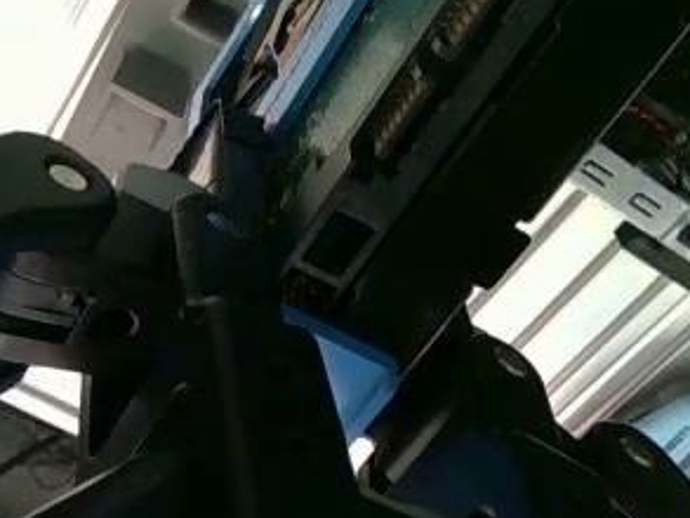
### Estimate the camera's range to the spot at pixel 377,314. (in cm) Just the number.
12.5

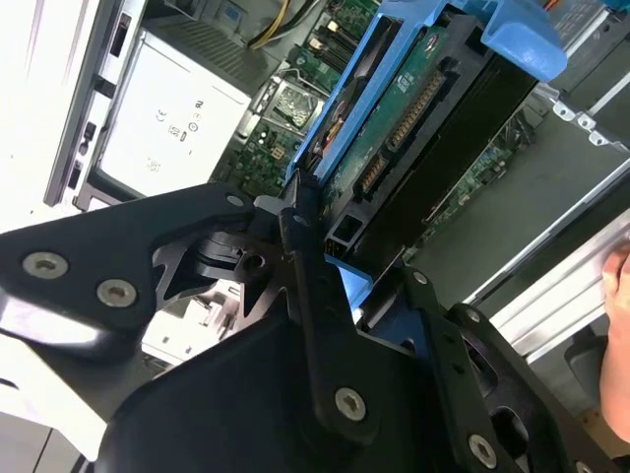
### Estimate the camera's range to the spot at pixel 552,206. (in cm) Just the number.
30.5

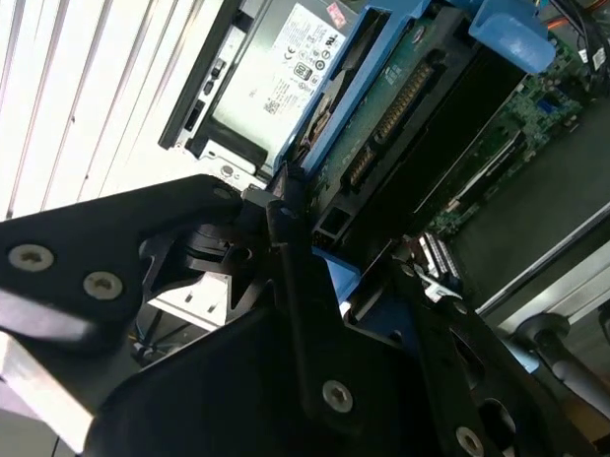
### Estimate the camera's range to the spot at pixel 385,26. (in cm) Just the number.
13.1

